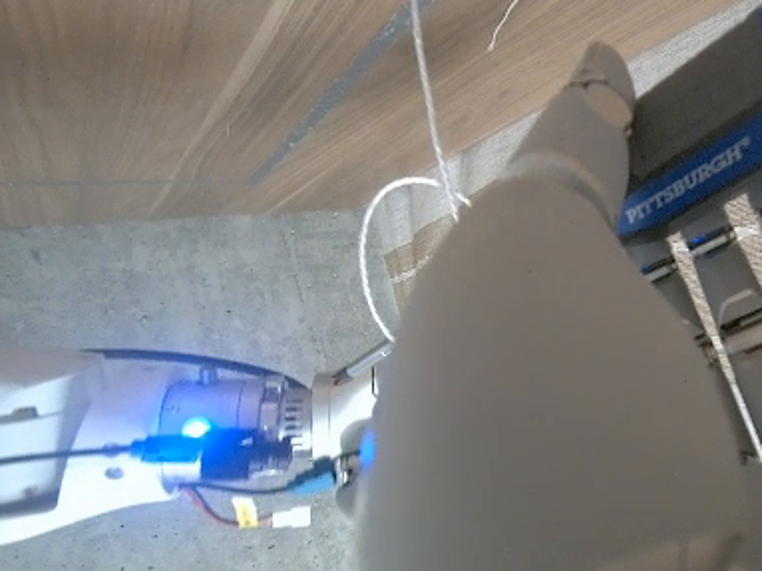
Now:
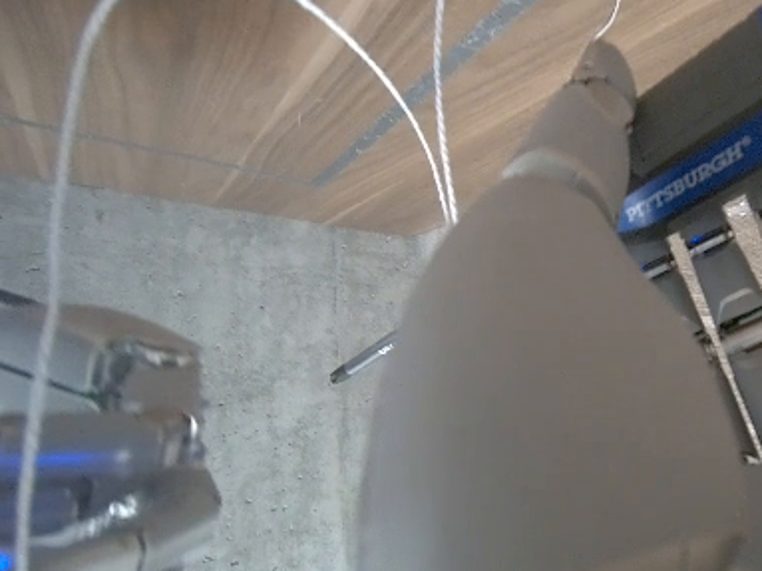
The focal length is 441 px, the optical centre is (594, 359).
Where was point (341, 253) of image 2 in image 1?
[292, 240]
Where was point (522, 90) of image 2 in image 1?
[445, 64]
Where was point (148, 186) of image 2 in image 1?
[77, 214]
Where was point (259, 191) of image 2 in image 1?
[195, 198]
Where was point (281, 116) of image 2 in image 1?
[208, 129]
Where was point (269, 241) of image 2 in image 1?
[216, 244]
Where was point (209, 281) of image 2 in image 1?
[169, 297]
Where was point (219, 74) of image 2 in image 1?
[139, 105]
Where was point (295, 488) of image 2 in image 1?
hidden
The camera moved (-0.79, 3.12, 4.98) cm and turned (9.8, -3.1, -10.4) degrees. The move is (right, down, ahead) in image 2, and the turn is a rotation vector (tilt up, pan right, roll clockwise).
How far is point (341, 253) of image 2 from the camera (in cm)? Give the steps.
Same point in image 1: (292, 240)
Lens distortion: small, but non-square pixels can throw off triangulation
Depth by eye ≈ 85.6 cm
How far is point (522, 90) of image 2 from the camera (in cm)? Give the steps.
Same point in image 1: (445, 64)
Lens distortion: small, but non-square pixels can throw off triangulation
Depth by eye ≈ 41.6 cm
